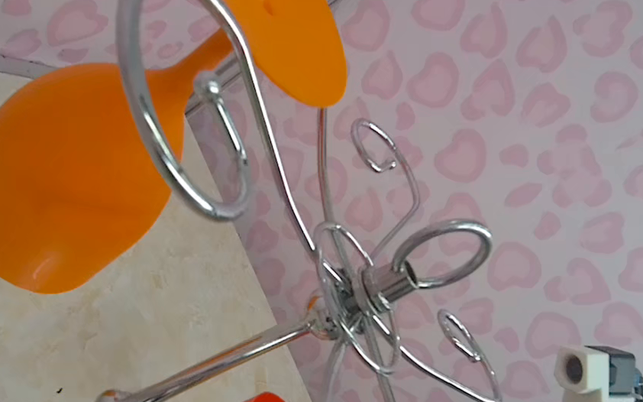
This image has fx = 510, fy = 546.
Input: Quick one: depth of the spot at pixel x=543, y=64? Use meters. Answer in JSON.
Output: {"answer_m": 0.75}
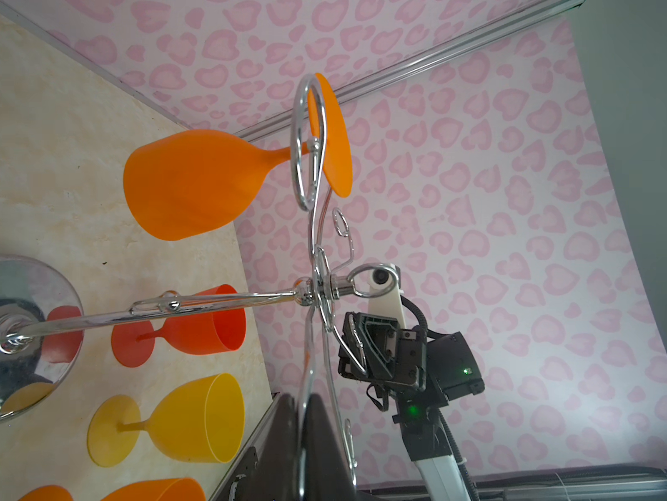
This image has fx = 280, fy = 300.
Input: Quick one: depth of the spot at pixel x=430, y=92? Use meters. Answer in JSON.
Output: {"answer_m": 0.78}
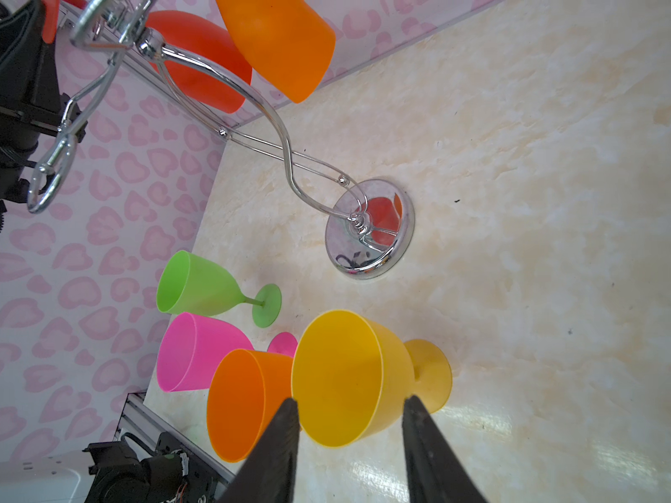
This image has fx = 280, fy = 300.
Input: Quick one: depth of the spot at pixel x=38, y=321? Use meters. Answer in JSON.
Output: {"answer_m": 0.60}
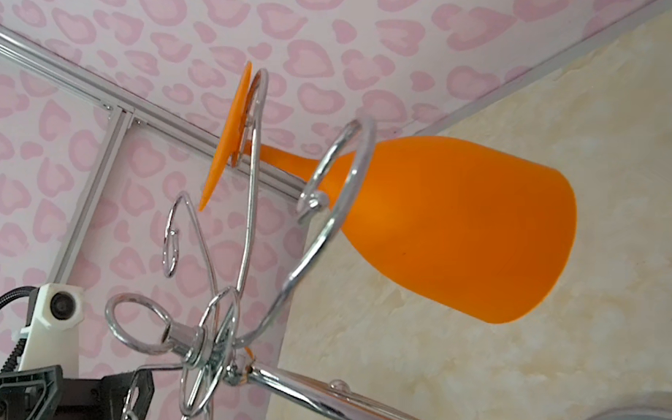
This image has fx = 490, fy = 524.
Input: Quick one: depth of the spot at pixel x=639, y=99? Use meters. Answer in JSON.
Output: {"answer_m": 0.51}
